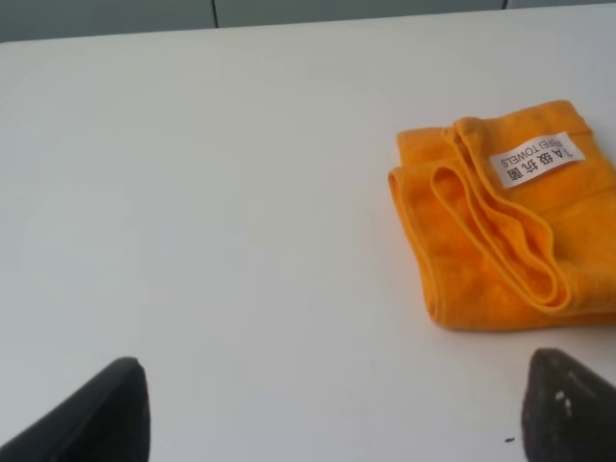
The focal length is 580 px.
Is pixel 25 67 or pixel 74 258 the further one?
pixel 25 67

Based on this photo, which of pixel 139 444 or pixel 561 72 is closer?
pixel 139 444

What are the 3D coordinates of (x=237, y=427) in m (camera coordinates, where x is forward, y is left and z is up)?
(0.416, 0.054, -0.137)

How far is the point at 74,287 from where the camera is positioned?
0.47m

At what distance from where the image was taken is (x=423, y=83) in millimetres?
601

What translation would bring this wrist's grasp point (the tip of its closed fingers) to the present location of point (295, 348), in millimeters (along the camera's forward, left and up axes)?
(324, 17, -58)

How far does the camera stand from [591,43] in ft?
2.08

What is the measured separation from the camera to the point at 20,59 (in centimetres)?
61.2

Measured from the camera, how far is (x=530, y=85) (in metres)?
0.60

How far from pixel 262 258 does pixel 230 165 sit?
105 mm

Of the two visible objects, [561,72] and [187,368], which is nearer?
[187,368]

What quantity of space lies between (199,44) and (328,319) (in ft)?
1.13

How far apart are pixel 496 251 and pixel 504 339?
78 mm

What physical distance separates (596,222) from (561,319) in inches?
3.07

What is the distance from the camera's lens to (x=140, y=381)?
0.386ft

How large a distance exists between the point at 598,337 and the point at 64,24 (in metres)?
0.71

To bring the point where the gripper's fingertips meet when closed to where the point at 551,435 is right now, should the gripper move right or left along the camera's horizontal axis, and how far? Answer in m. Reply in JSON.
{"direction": "right", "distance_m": 0.041}

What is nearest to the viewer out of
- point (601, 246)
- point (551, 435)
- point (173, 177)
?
point (551, 435)

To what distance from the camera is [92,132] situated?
56.0cm

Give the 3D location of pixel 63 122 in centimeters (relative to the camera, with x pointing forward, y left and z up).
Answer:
(56.6, 24.1, 10.8)

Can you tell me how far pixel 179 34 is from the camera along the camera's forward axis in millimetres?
636

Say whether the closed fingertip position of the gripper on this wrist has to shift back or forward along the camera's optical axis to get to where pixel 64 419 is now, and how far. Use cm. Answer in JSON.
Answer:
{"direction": "back", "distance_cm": 2.9}

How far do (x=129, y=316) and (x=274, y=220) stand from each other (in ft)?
0.47

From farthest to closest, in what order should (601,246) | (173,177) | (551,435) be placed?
(173,177) > (601,246) > (551,435)

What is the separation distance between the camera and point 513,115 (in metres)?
0.49

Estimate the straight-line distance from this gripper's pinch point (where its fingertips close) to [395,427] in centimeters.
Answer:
31.7

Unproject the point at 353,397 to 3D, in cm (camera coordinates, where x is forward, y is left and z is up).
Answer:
(42.8, -2.9, -11.9)
